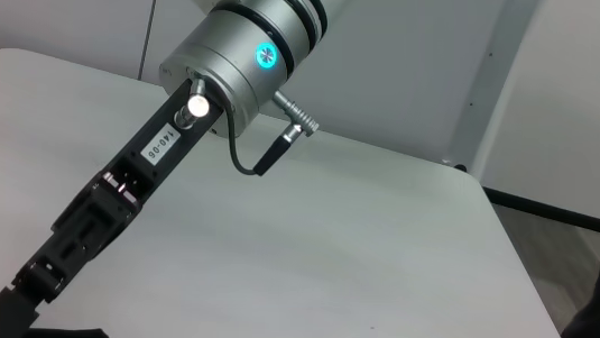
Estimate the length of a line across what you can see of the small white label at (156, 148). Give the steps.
True span: about 2.2 cm
Edge pixels: (146, 160), (174, 128)
Apparent span = sqrt((174 - 146)^2 + (160 - 128)^2) = 43 px
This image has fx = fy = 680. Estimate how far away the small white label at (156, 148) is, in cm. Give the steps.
Depth = focal length * true span / apparent span = 680 * 2.2 / 43 = 34.8 cm
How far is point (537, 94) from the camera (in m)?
2.437
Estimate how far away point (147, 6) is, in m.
0.794
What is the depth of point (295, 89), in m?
0.811
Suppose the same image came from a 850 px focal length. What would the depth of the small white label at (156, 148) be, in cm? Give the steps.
Depth = focal length * true span / apparent span = 850 * 2.2 / 43 = 43.5 cm
